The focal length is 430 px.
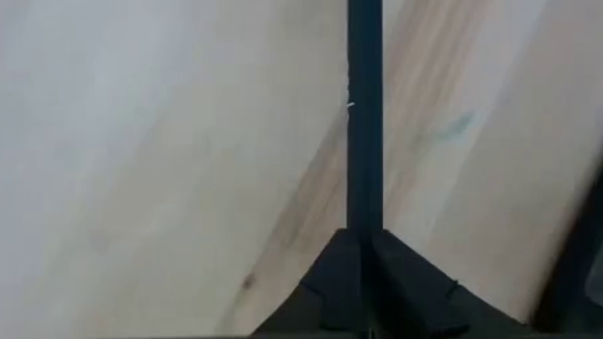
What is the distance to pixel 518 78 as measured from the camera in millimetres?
152

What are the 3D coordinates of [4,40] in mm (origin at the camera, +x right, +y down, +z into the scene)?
(-85, -37, 128)

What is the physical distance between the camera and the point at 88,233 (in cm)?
12.8

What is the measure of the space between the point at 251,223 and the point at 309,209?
0.019 meters

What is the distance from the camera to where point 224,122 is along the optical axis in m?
0.135

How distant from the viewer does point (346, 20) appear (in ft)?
0.467

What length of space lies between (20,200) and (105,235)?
0.025 m

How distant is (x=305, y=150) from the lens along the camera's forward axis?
13.8 centimetres

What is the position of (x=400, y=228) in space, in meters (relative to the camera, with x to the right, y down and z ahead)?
(0.033, 0.020, 0.141)

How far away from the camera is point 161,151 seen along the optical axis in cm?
13.2

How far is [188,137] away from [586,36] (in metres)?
0.150

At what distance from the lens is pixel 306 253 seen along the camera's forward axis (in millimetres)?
136

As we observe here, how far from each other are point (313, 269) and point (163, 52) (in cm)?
8.8

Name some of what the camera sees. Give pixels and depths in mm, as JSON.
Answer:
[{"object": "thin black pen", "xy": [363, 69], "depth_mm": 132}]

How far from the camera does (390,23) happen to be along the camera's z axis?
0.145 m
